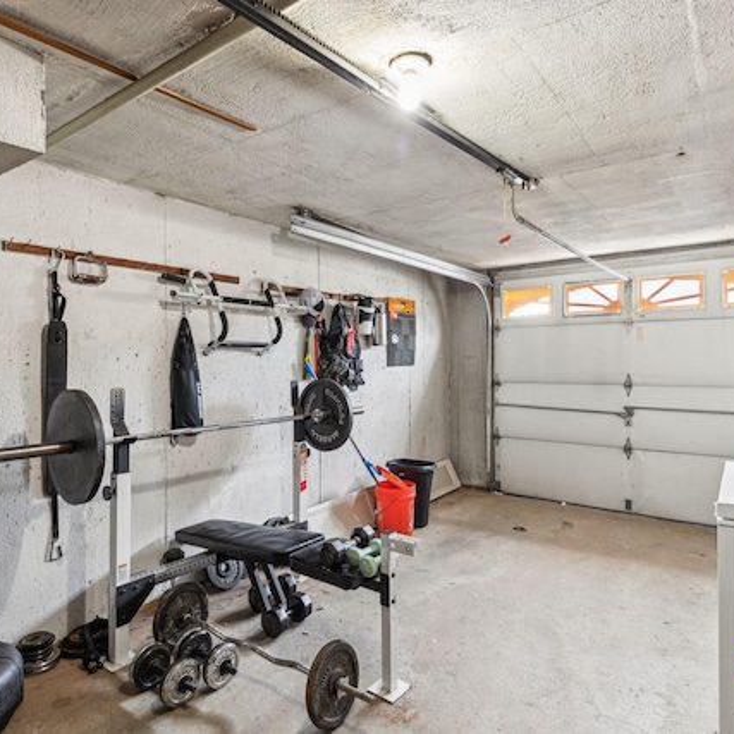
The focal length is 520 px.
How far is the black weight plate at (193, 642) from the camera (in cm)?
225.2
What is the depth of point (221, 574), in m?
3.203
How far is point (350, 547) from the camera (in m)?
2.283
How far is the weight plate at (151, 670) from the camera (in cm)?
223.2
